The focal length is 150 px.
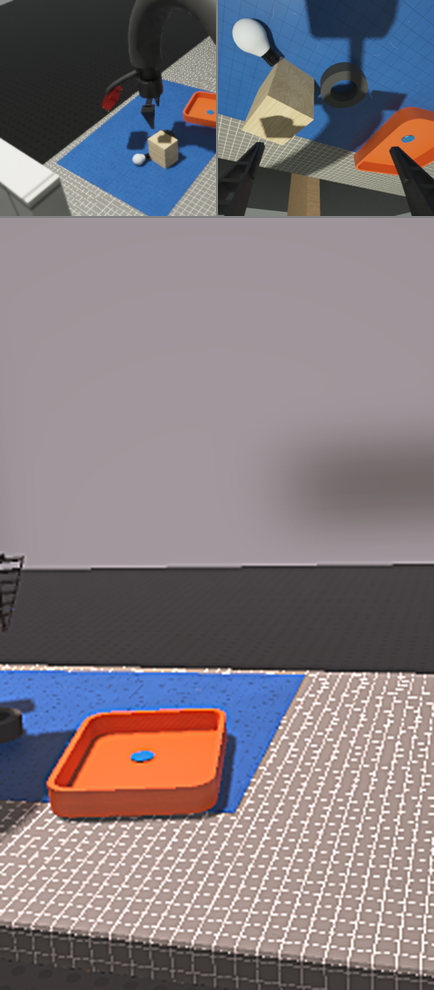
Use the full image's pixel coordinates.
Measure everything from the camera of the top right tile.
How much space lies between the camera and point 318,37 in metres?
0.152

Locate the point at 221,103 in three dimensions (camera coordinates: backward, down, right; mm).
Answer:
(-205, -6, -149)

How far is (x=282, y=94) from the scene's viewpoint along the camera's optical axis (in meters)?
0.129

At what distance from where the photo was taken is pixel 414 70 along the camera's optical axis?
186mm

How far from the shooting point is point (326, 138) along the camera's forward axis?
0.911 ft

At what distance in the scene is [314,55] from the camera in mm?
164

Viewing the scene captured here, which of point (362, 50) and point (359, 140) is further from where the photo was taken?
point (359, 140)

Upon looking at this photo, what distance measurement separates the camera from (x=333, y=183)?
2.543 m

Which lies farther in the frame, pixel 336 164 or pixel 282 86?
pixel 336 164

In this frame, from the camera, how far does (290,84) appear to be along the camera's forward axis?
14.5 centimetres

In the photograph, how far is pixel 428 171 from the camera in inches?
15.93

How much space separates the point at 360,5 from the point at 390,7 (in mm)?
26

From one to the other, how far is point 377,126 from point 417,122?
0.060 meters

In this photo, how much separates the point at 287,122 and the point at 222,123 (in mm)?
164

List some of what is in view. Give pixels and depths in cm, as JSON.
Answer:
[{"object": "block", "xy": [282, 104], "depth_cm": 12.3}, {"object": "coin", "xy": [408, 138], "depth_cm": 28.1}, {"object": "tray", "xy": [419, 149], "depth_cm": 31.3}, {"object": "bulb", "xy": [254, 40], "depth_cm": 12.4}]

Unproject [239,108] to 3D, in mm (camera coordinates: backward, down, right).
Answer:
(-214, 1, -127)

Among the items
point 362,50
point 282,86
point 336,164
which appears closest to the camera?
point 282,86

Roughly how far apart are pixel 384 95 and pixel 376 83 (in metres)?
0.025
